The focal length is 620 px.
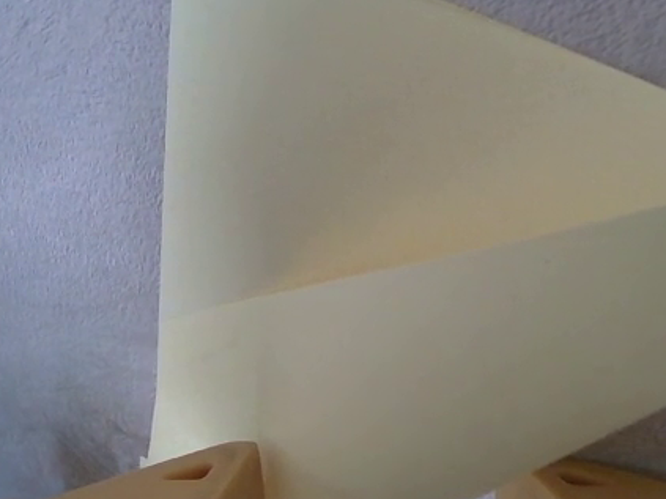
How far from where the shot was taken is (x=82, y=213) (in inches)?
4.13

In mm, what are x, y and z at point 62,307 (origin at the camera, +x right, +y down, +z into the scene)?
(-51, 11, 121)

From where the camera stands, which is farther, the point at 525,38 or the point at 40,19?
the point at 40,19

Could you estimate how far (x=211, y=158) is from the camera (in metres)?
0.085

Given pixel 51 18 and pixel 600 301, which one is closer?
pixel 600 301

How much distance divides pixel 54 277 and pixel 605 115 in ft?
0.326

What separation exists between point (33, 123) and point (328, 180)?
5.3 cm

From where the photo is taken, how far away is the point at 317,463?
0.314ft

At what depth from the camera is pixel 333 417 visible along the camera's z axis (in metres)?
0.091

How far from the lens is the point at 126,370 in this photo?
122mm

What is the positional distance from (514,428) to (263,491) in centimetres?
4.1

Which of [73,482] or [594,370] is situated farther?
[73,482]

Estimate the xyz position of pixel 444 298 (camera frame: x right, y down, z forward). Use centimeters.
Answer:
(1.4, 0.6, 7.5)

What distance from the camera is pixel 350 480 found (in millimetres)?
94

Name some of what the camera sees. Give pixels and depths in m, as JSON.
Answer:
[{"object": "paper", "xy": [408, 233], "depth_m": 0.074}]

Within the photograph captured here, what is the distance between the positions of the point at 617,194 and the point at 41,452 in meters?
0.150

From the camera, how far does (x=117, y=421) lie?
13.3cm

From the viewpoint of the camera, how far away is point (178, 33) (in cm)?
7.9
